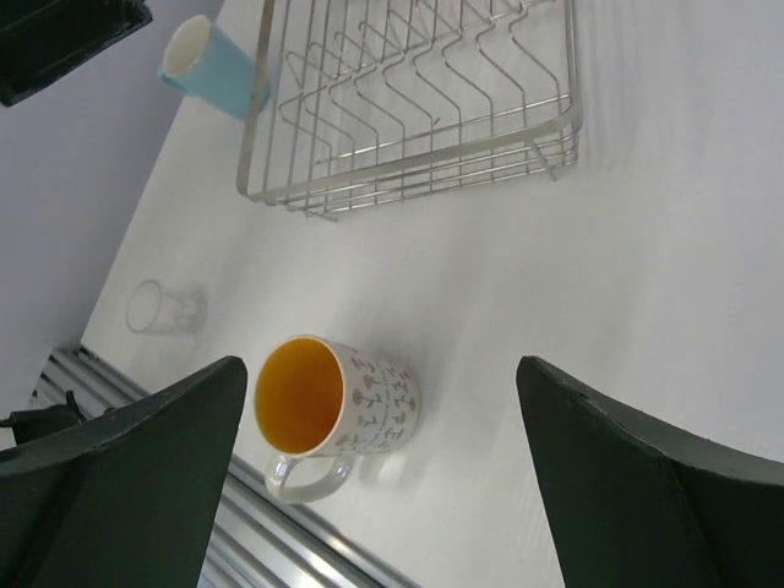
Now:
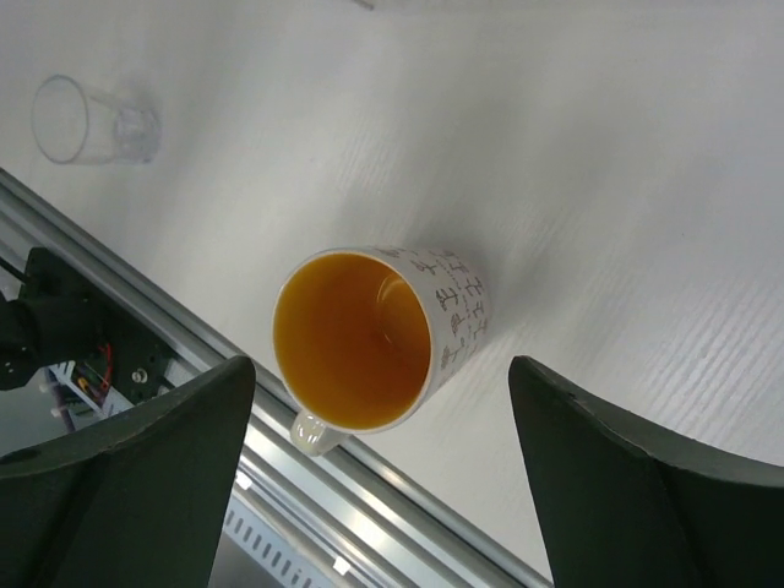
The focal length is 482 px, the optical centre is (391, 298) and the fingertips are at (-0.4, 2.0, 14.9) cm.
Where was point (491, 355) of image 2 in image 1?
[424, 440]
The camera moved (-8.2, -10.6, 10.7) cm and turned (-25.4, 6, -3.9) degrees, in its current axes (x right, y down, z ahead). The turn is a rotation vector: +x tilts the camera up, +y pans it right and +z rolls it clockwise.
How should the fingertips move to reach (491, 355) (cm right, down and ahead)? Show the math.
Match in image 1: (424, 440)
Lens distortion: small
Corrected for the turn = (424, 440) rotated by (25.4, -6, 3.9) degrees = (370, 222)
Parallax in y = 222 - 355 = -133 px
Pixels from centre = 222 - 298 = -76 px
Depth = (focal length * move down - pixels from centre * move ahead) / parallax = (482 * (-10.6) - (-76) * 10.7) / (-133) = (-5109.2 - (-813.2)) / (-133) = -4296 / (-133) = 32.3 cm
Right of the camera = (x - centre x) * depth / focal length = (491 - 391) * 32.3 / 482 = 6.7 cm
Down from the camera = (y - centre y) * depth / focal length = (355 - 298) * 32.3 / 482 = 3.8 cm
From the fingertips = (right, down, depth) - fingertips = (6.7, 3.8, 32.3) - (-0.4, 2.0, 14.9) = (7.1, 1.8, 17.4) cm
Between the fingers? no
